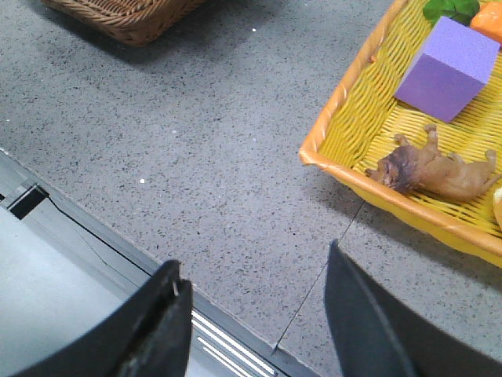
Projected onto the approach axis, the distance from the fingertips to the purple block comes to 25 centimetres.
Aiming the tool tip at the purple block without moving forward requires 17 centimetres right and 4 centimetres up.
Ignoring sideways offset, the bright yellow woven basket at (356, 126) is ahead of the fingertips along the tool axis by 24 centimetres.
With respect to the gripper tips, the lateral displacement of the bright yellow woven basket at (356, 126) is 9 centimetres right.
